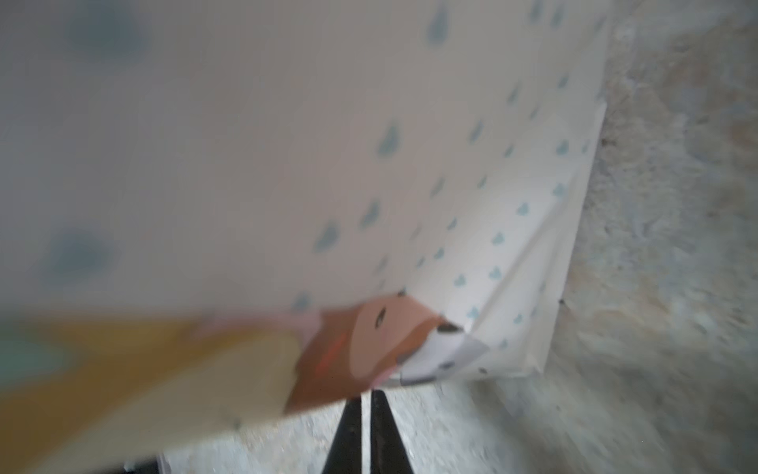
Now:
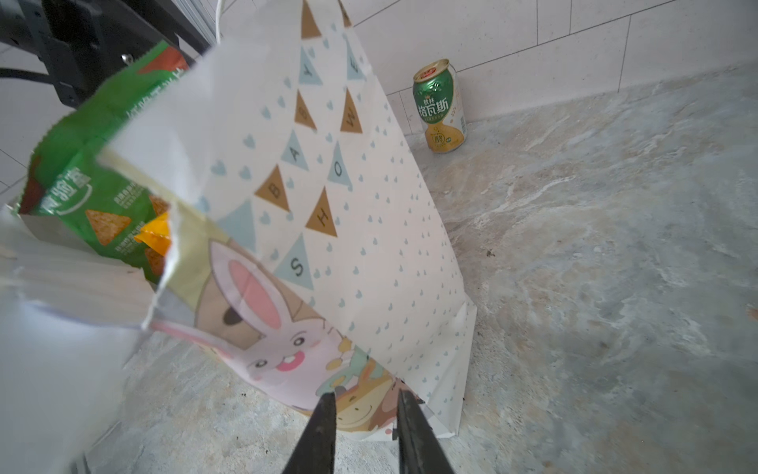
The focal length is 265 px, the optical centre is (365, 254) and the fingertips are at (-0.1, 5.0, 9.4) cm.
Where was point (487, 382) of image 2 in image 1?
[627, 239]
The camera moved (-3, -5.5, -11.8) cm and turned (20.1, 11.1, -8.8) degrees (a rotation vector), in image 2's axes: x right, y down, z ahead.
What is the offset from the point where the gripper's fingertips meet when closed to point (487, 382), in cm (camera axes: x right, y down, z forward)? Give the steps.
Match in image 1: (627, 239)
Lens distortion: small
Without the rotation = (627, 239) rotated by (-20.1, -11.1, 8.8) degrees = (546, 363)
Disparity in x = 546 − 487 = 59 px
Pixels from centre = 546 − 365 = 181 px
Depth = (focal length × move right − pixels from centre × move ahead) / disparity = (265 × (-3) − 181 × (-11.8)) / 59 = (-795 − (-2135.8)) / 59 = 1340.8 / 59 = 22.7 cm
Right of the camera ≈ 10.5 cm
Down from the camera ≈ 10.2 cm
From the fingertips = (right, down, depth) − fingertips = (10.5, 10.2, 22.7) − (-0.1, 5.0, 9.4) = (10.6, 5.2, 13.3) cm
Would the fingertips close on that exact spot? no
